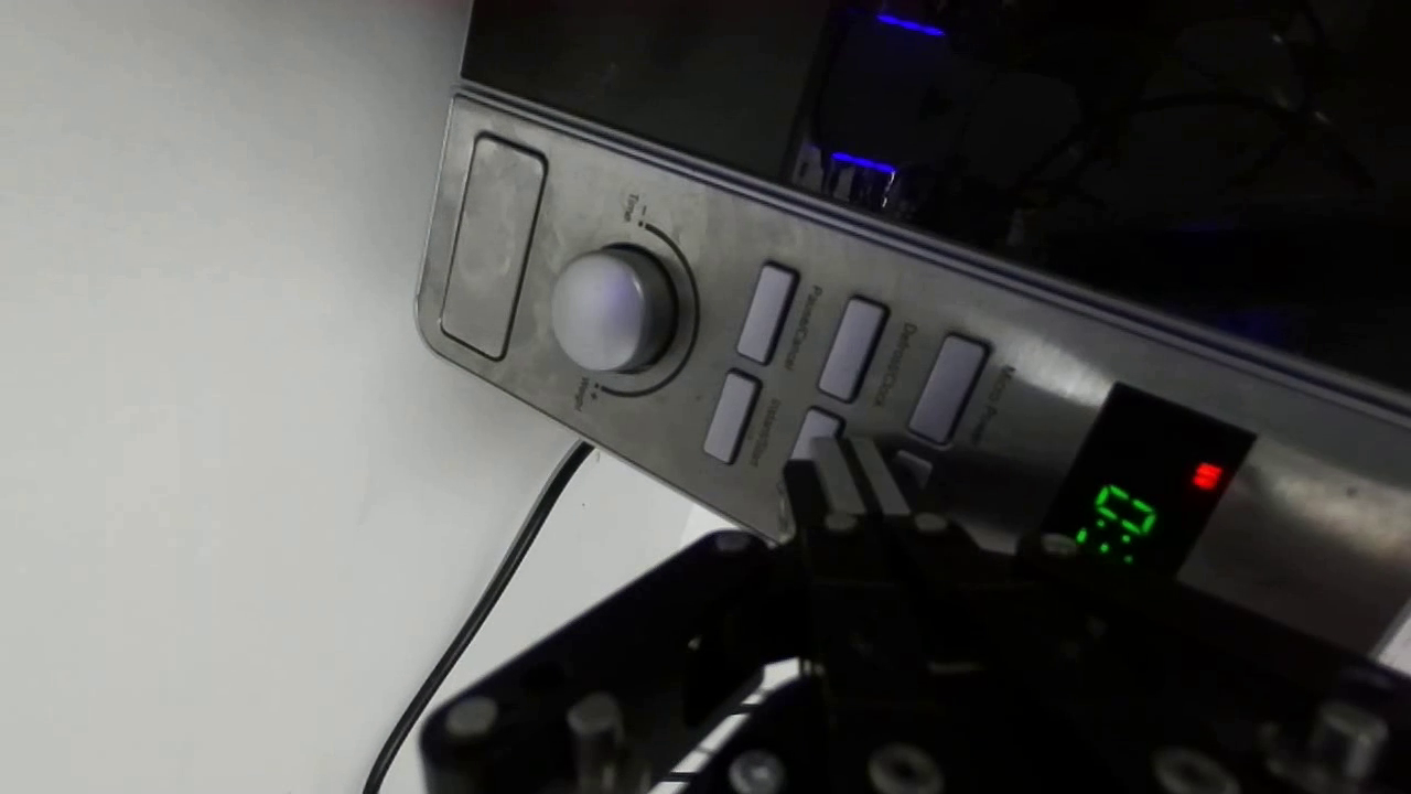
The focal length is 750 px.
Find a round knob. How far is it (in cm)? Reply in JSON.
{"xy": [614, 306], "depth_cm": 18.1}
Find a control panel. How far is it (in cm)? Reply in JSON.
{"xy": [839, 376], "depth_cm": 16.7}
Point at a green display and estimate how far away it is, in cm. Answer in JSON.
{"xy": [1138, 510], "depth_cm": 14.3}
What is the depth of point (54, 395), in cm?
17.1
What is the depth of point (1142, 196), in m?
0.135
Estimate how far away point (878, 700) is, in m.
0.079
